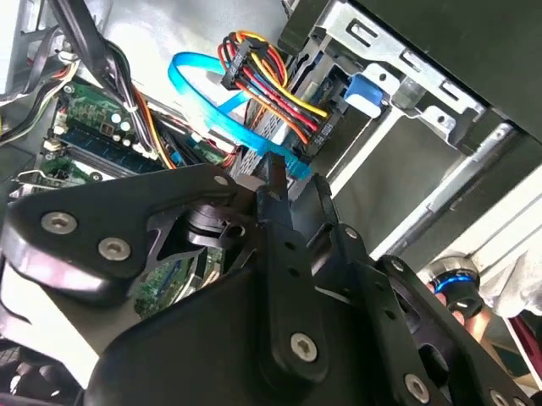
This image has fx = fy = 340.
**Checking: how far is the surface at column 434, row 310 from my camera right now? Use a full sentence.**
The surface at column 434, row 310 is at a depth of 101 millimeters.

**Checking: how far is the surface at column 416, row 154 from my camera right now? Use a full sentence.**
The surface at column 416, row 154 is at a depth of 222 millimeters.

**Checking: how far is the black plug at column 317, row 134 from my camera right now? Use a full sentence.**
The black plug at column 317, row 134 is at a depth of 156 millimeters.

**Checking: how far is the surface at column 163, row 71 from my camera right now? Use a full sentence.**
The surface at column 163, row 71 is at a depth of 290 millimeters.

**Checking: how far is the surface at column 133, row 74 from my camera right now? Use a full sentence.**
The surface at column 133, row 74 is at a depth of 292 millimeters.

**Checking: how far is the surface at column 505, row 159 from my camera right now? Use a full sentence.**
The surface at column 505, row 159 is at a depth of 149 millimeters.

